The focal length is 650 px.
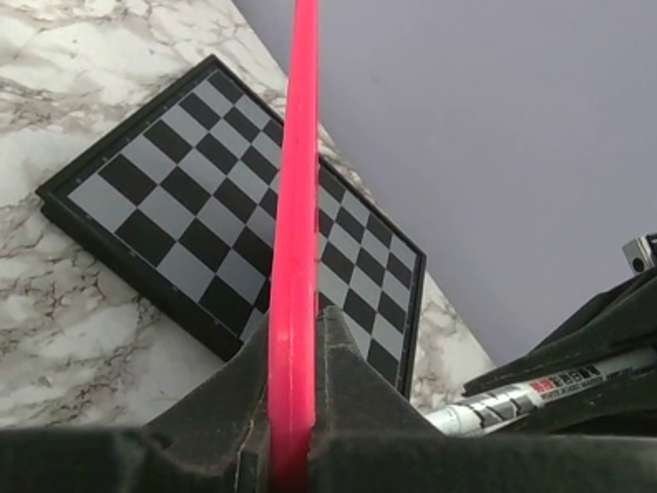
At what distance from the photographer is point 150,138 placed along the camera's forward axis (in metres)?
0.501

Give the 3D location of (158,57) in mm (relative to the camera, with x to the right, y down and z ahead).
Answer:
(-163, -182, 623)

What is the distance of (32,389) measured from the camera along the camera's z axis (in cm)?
34.0

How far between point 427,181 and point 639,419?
23.41 inches

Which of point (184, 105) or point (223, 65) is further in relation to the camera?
point (223, 65)

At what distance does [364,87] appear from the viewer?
2.668ft

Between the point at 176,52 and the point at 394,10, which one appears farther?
the point at 394,10

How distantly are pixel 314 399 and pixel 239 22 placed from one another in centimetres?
78.3

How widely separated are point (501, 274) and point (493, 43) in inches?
10.45

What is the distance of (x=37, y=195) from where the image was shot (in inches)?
15.61

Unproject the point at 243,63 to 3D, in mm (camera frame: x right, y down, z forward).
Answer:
(-98, -209, 742)

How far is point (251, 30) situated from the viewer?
0.813m

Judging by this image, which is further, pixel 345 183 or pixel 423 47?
pixel 423 47

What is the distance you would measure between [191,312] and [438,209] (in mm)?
437

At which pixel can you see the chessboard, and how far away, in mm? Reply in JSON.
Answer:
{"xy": [181, 208], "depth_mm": 477}

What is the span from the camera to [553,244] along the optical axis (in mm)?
733

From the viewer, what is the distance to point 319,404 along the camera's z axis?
0.295 ft

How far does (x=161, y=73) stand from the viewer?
609mm
